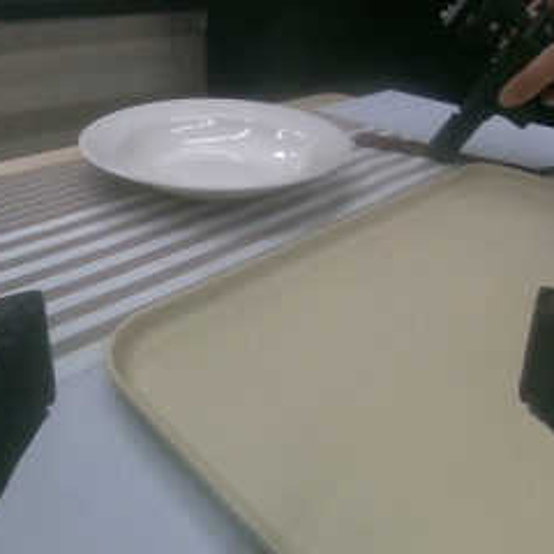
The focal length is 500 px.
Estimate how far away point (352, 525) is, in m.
0.17
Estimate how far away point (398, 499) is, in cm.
17.3
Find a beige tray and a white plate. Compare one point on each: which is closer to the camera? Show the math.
Beige tray: pixel (319, 375), depth: about 22.3 cm
White plate: pixel (206, 148), depth: about 44.8 cm
Comparison: 22.3 < 44.8
Closer to the camera: beige tray
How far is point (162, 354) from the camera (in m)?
0.23
